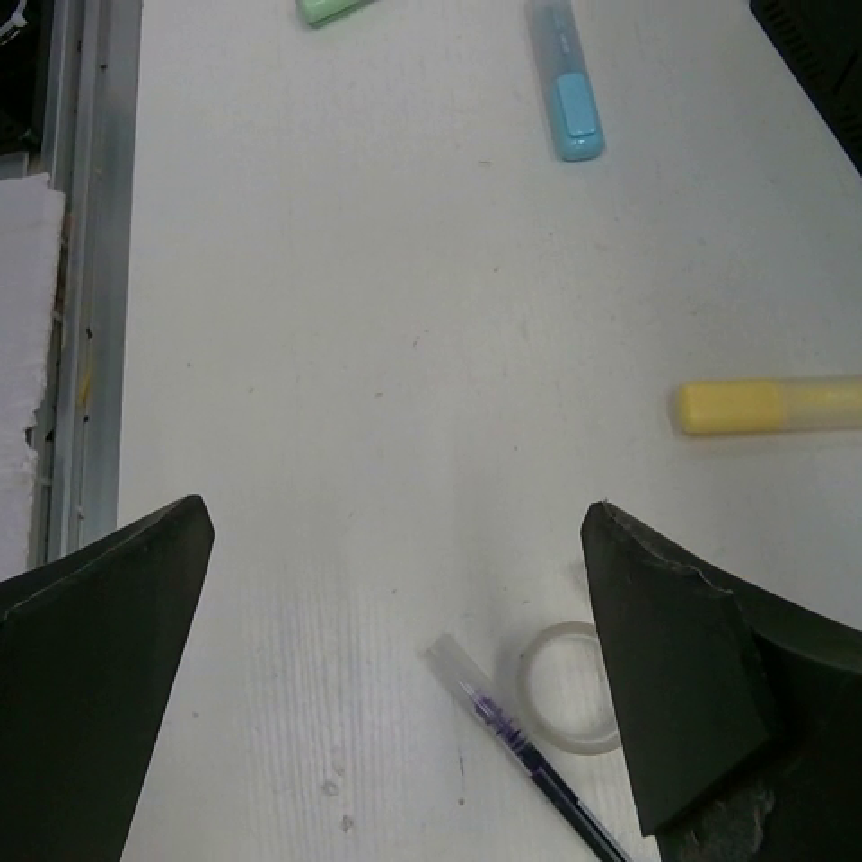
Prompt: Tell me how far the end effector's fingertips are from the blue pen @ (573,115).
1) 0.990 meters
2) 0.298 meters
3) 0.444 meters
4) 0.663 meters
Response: 2

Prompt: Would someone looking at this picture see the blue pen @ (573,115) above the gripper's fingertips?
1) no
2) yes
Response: 2

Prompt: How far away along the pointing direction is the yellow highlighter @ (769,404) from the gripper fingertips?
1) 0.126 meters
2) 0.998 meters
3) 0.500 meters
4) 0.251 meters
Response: 1

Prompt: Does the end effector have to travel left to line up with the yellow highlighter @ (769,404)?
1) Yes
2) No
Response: 2

